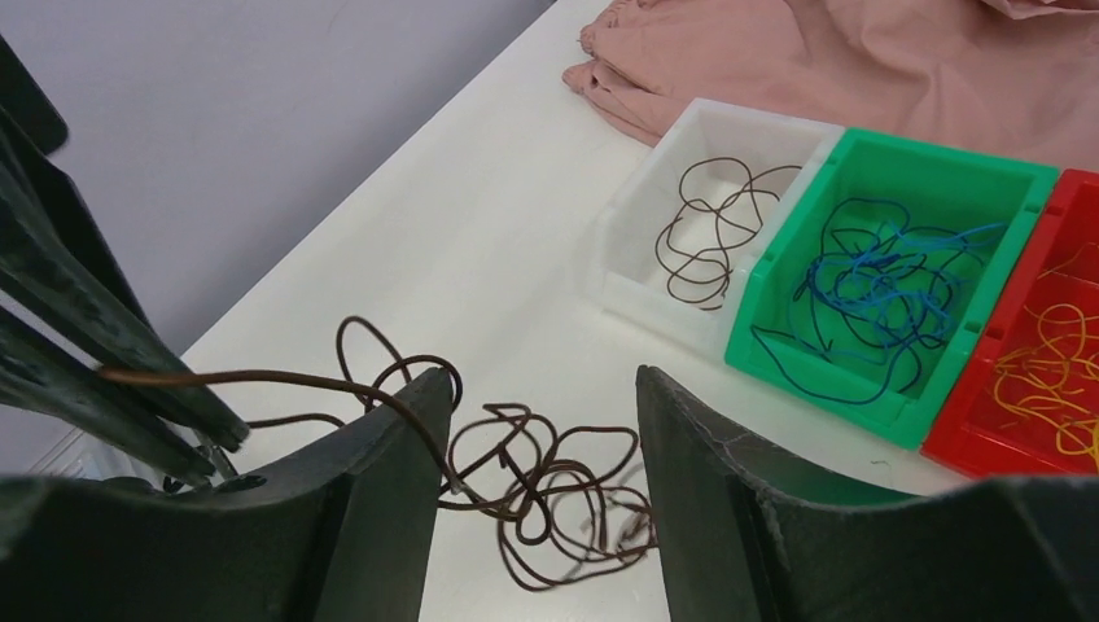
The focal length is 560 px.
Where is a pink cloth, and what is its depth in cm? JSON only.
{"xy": [967, 74], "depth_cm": 46.1}
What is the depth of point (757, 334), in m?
0.35
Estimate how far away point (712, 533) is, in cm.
8.2
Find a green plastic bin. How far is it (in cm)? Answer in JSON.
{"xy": [963, 191], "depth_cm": 36.0}
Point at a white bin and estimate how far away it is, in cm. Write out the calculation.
Location: (719, 130)
Edges: (640, 324), (754, 110)
Size in the image = √((754 - 640)² + (324 - 110)²) = 242 px
Physical size ≈ 18.6 cm
Depth = focal length · physical size / size in the image = 560 · 18.6 / 242 = 43.0 cm
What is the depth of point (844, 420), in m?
0.36
